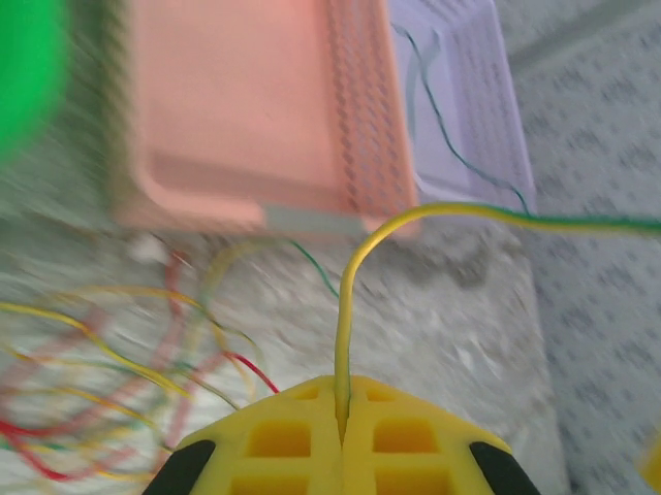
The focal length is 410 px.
Q1. I want to know how far the surface at (80, 432) is from the camera.
Options: 20.9 cm | 11.7 cm | 6.5 cm
A1. 20.9 cm

Q2. Compute the depth of the surface at (219, 134) in camera coordinates.
Options: 30.5 cm | 52.4 cm | 10.3 cm | 17.7 cm
A2. 30.5 cm

Q3. Which object, the surface at (216, 119) or the surface at (354, 95), has more distance to the camera?
Options: the surface at (354, 95) | the surface at (216, 119)
A3. the surface at (354, 95)

Q4. Tell me the distance from the viewpoint to the surface at (369, 363).
Options: 77.2 cm | 36.1 cm
A4. 36.1 cm

Q5. closer one? the surface at (265, 264) / the surface at (134, 106)
Options: the surface at (265, 264) | the surface at (134, 106)
A5. the surface at (134, 106)

